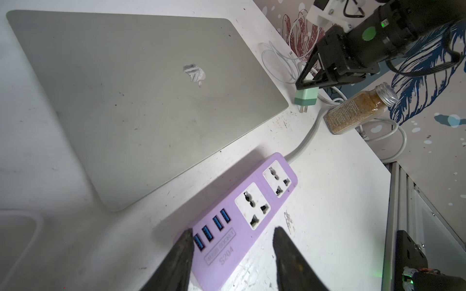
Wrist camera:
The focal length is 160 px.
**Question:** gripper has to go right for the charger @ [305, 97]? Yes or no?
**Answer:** yes

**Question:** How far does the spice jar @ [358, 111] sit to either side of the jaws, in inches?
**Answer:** 9.7 right

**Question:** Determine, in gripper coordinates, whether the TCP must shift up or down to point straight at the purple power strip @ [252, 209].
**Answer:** down

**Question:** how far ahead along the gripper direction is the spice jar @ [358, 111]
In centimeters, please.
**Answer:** 24.7

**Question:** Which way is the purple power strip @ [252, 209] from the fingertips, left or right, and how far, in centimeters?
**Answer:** 2.1 right

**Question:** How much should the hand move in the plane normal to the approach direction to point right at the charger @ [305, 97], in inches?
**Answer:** 5.2 right, then 0.9 up

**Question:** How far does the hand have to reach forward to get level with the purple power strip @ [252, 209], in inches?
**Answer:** 2.3

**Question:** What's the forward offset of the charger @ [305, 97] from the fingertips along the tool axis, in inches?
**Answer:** 9.2

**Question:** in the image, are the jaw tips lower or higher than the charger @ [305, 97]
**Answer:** lower

